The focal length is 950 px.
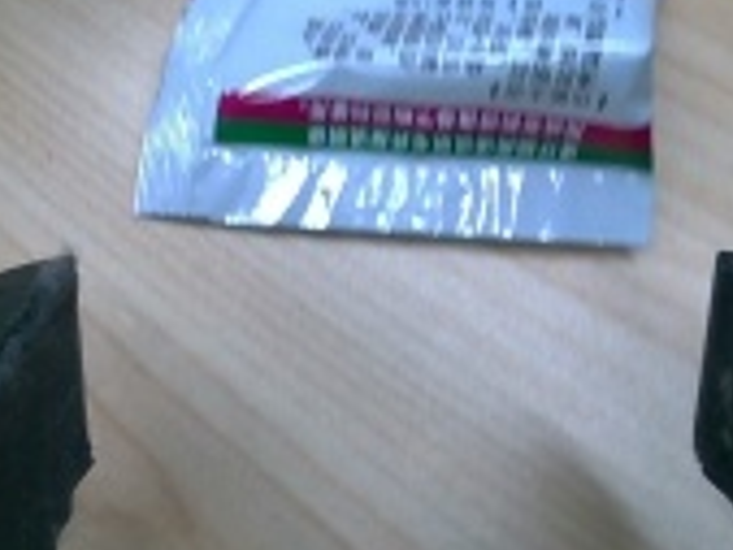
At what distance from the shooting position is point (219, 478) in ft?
0.382

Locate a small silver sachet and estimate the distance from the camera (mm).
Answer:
(418, 54), 126 mm

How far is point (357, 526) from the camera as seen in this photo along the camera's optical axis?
116 millimetres

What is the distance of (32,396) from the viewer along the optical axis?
77mm

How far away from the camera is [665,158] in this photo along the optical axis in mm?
145

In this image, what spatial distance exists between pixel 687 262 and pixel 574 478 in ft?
0.123

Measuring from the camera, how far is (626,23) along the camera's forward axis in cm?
12.4

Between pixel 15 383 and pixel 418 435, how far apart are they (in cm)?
6.1

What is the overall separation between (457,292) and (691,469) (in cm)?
3.8

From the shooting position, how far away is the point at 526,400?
12.6 centimetres

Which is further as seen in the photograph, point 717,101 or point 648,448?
point 717,101

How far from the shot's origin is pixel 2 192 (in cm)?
13.0

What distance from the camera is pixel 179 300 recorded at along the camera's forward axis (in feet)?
0.413

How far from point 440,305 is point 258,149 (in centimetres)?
3.3

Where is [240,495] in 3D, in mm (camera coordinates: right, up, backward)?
(-16, -27, -116)

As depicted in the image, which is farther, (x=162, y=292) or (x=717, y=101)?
(x=717, y=101)

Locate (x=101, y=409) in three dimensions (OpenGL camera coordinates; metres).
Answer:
(-0.034, -0.017, -0.118)
